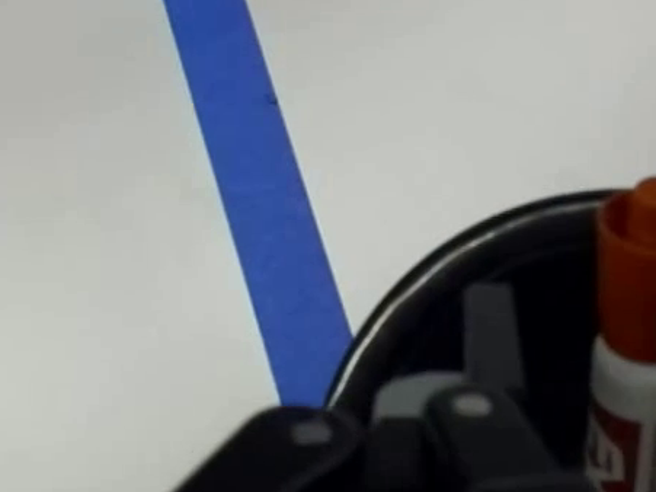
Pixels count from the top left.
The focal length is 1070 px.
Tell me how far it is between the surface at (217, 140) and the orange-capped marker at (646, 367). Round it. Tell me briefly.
Close to 17 cm.
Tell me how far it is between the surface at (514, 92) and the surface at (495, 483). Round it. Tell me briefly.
Close to 19 cm.
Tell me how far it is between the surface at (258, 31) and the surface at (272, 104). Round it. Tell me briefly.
Close to 2 cm.
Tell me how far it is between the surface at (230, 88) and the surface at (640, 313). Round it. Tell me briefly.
Close to 18 cm.
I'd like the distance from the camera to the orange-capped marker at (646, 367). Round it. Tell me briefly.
17 cm.
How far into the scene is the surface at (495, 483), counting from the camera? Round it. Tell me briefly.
About 10 cm.
